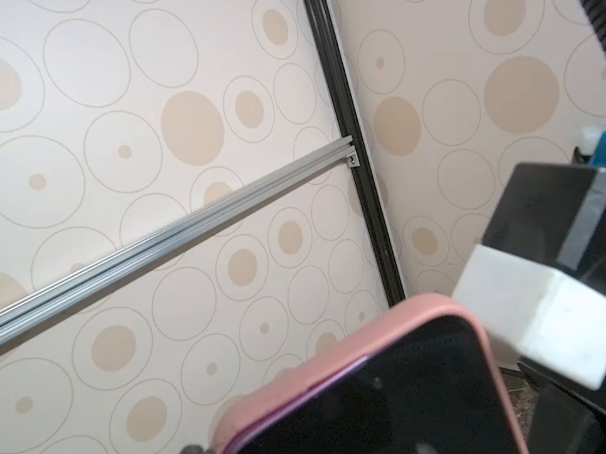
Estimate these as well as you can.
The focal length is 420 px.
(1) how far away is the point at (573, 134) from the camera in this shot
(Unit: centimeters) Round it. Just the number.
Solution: 60
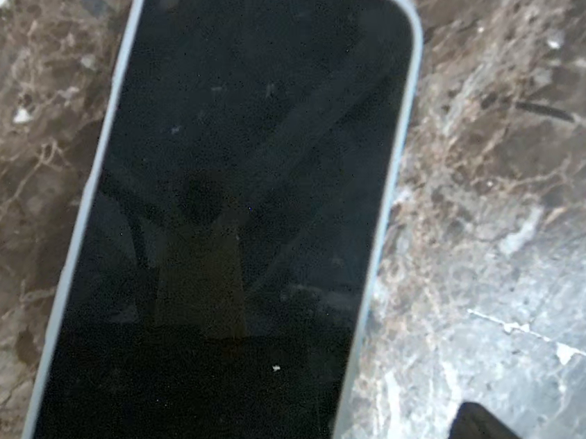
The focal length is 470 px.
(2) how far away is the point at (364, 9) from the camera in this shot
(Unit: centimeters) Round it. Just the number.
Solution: 12
